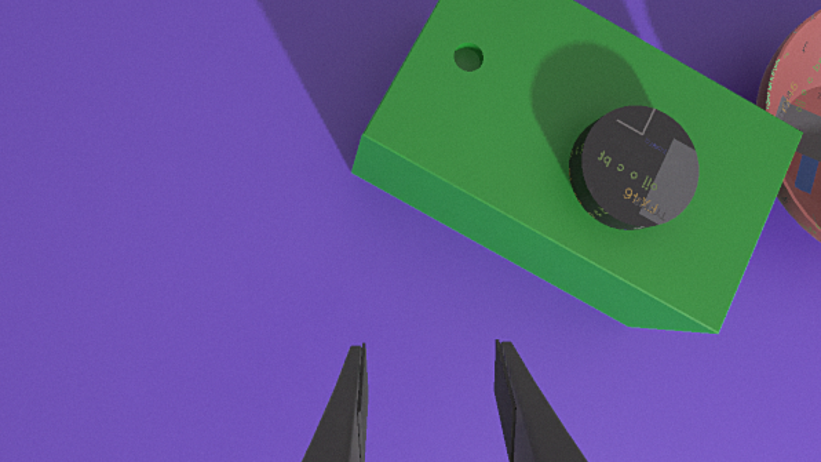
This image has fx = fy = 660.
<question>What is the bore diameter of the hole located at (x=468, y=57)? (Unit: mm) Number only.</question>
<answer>9</answer>
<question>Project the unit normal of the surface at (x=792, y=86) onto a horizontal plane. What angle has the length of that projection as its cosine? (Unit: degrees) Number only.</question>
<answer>59</answer>
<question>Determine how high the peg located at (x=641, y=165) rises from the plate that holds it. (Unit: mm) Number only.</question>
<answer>10</answer>
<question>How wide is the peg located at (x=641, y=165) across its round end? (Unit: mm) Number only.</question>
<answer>36</answer>
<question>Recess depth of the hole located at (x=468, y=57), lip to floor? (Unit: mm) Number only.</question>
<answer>4</answer>
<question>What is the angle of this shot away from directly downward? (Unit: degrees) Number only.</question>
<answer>10</answer>
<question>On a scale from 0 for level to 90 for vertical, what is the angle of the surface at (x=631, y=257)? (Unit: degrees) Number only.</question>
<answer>0</answer>
